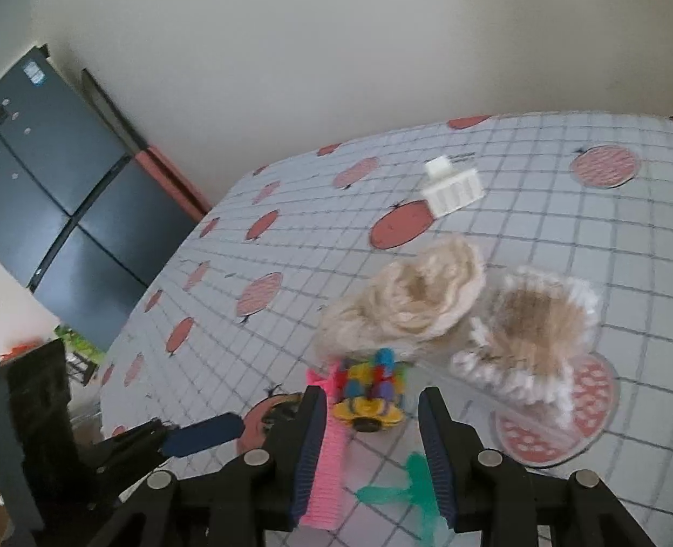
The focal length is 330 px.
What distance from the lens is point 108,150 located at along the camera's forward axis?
101.4cm

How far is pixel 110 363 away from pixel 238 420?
0.667 meters

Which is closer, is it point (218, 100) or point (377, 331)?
point (377, 331)

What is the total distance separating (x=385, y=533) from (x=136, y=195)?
1.321 m

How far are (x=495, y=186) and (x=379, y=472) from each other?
24.8 cm

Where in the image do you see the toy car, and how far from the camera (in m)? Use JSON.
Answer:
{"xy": [371, 397], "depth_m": 0.161}

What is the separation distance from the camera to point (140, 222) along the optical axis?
1.113m

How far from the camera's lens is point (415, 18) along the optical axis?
0.356m

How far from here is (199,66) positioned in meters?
0.652

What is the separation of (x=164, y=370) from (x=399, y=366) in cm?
36.6

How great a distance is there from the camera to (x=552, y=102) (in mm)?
333

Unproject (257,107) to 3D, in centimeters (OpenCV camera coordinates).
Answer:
(-18.8, -38.4, 68.4)

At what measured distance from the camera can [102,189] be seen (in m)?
1.021

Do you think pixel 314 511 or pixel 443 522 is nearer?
pixel 443 522

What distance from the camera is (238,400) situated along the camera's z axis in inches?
10.61

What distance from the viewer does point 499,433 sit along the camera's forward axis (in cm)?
13.6

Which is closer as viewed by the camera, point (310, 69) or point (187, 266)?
point (310, 69)

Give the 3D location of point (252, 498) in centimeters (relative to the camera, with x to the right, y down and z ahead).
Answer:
(-2.0, 5.0, 6.0)
